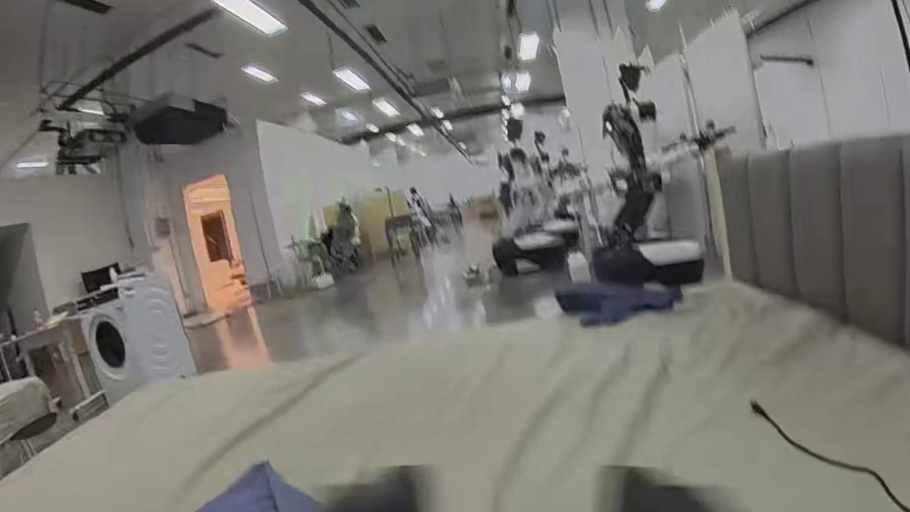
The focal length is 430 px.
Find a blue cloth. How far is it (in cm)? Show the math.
Location: (594, 301)
Opposite edges: (559, 304), (674, 304)
Size in the image = 674 - 559 = 115 px
True size ≈ 30.8 cm
Depth = focal length × true size / size in the image = 430 × 30.8 / 115 = 115.2 cm
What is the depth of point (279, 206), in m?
6.62
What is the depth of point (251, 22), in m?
3.68
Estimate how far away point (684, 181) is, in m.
3.83
